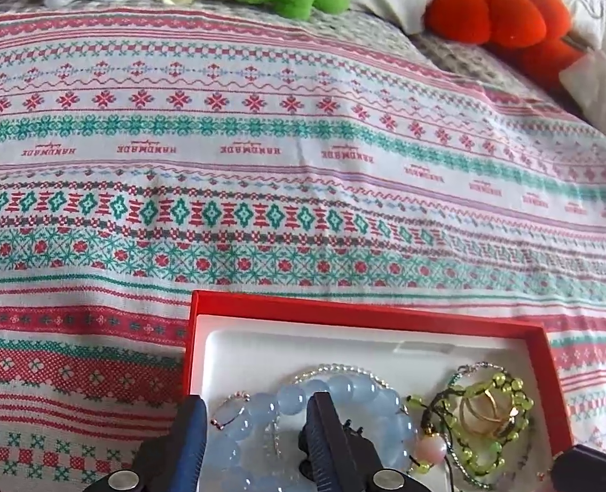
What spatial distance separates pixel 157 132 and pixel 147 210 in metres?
0.083

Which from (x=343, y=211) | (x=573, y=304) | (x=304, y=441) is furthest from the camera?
(x=573, y=304)

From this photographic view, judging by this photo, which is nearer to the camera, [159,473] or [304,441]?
[159,473]

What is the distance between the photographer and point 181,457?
0.075m

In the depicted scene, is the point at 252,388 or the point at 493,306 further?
the point at 493,306

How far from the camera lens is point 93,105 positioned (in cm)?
25.3

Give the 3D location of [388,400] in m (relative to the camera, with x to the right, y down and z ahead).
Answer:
(0.036, 0.062, 0.149)

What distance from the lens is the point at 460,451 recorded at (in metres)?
0.146

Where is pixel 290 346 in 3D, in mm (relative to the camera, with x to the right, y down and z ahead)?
(-5, 41, 155)

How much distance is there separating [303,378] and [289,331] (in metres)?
0.020

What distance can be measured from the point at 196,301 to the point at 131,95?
20.8cm

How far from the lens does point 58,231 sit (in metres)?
0.174

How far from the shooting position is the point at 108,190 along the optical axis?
7.94 inches

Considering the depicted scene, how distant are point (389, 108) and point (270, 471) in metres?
0.305

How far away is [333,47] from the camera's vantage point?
345mm

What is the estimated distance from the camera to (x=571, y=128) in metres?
0.388

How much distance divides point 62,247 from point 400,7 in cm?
68.7

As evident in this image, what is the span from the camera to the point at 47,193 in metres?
0.186

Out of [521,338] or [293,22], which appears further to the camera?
[293,22]

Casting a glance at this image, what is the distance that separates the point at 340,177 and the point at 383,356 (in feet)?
0.477

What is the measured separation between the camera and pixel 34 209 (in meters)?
0.177

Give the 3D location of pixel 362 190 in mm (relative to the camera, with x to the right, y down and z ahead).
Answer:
(42, -39, 273)

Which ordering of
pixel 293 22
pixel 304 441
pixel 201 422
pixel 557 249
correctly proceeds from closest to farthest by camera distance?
pixel 201 422
pixel 304 441
pixel 557 249
pixel 293 22
